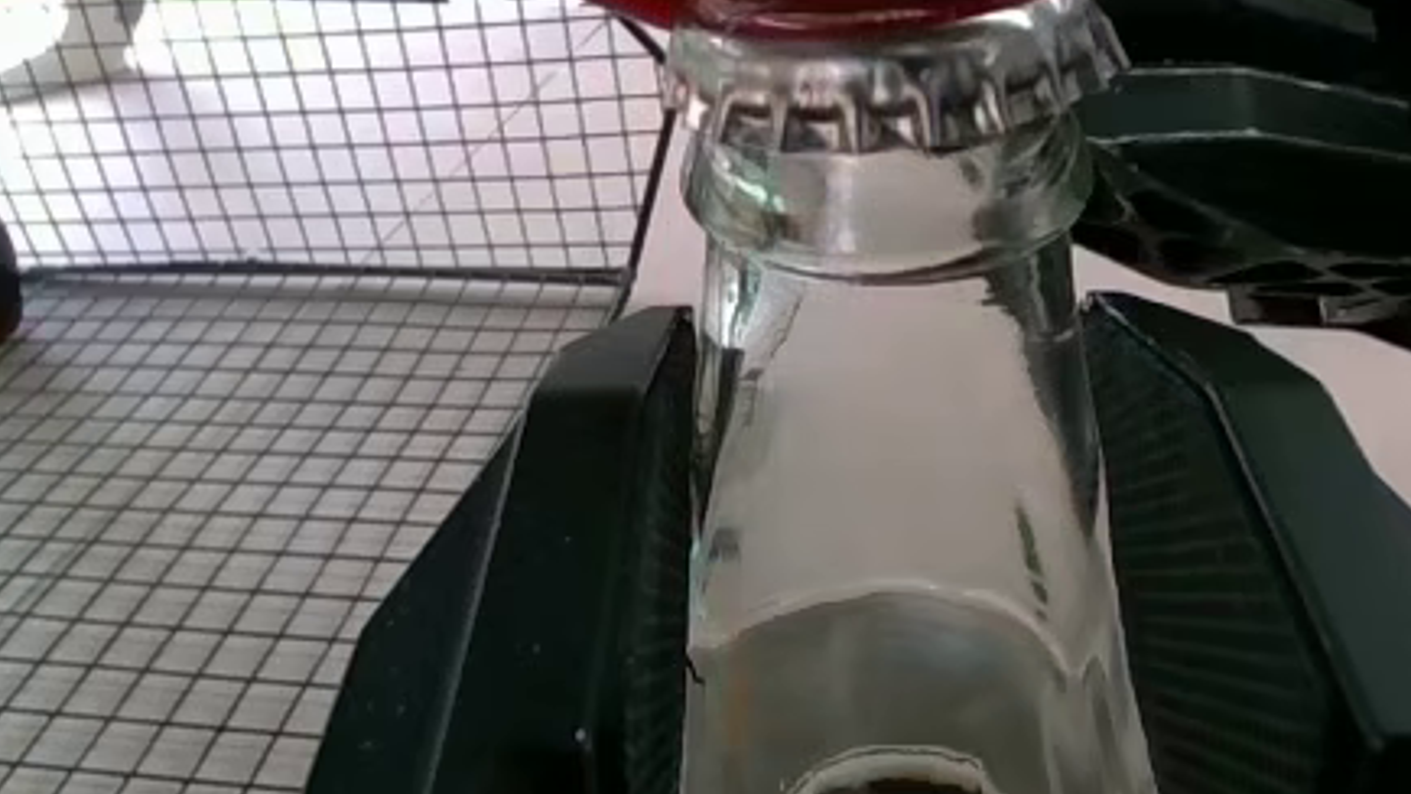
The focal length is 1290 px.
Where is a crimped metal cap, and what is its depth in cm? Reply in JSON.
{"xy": [937, 47], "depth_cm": 7.7}
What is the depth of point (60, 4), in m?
0.547
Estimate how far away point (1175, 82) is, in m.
0.103
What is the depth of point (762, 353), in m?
0.091
